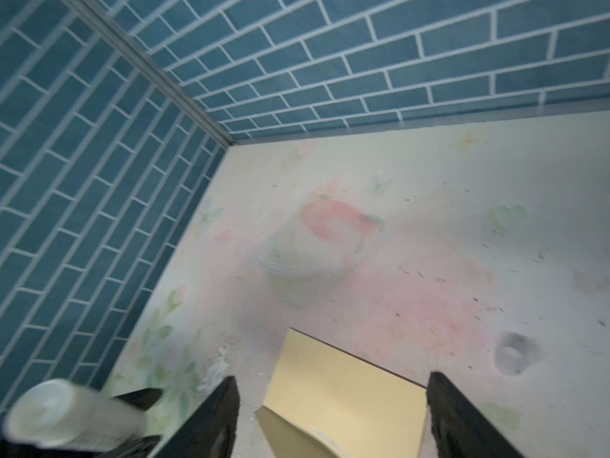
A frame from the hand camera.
I want to know how far the spot at pixel (290, 336) is from the camera.
41 centimeters
Let me check the distance from the spot at pixel (234, 18) to the spot at pixel (26, 222).
55 centimeters
For this photo, is the spot at pixel (543, 211) or the spot at pixel (104, 256) closer to the camera?
the spot at pixel (543, 211)
Need the camera-distance difference: the spot at pixel (41, 75) minus the spot at pixel (234, 18).
10 centimeters
